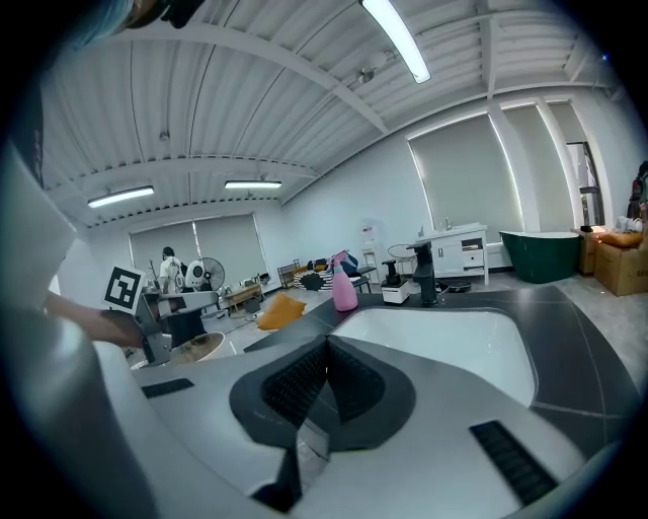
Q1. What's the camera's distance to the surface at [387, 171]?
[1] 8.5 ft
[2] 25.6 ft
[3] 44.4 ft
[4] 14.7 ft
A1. 1

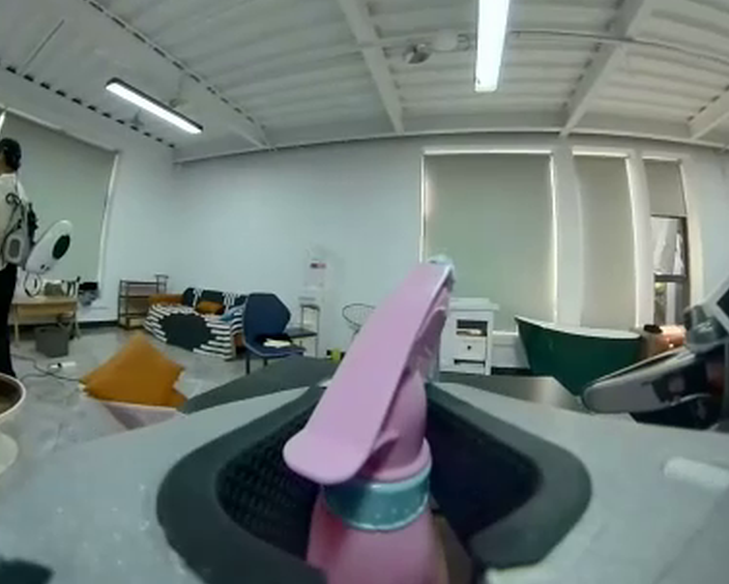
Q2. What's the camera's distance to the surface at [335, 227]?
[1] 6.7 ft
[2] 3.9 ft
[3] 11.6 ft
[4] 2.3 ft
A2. 3

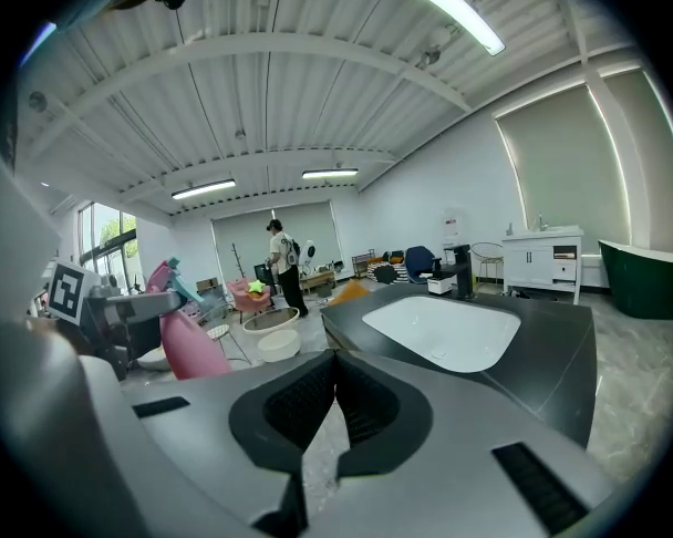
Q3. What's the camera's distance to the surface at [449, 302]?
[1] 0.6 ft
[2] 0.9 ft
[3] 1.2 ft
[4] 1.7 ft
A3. 4

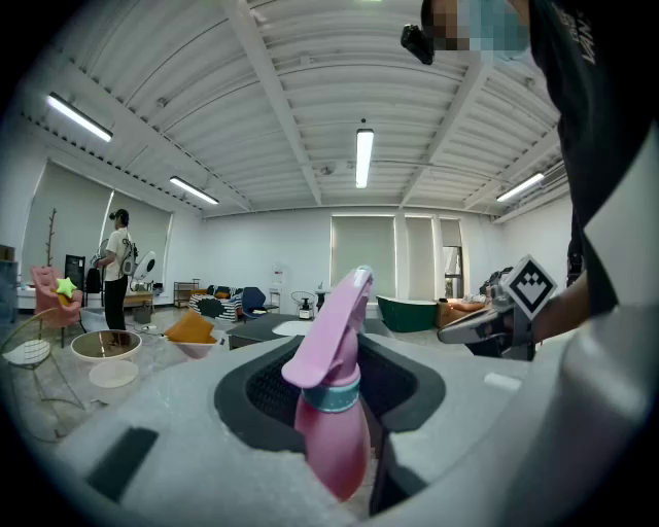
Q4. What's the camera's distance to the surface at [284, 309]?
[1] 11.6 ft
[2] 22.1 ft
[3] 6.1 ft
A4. 1

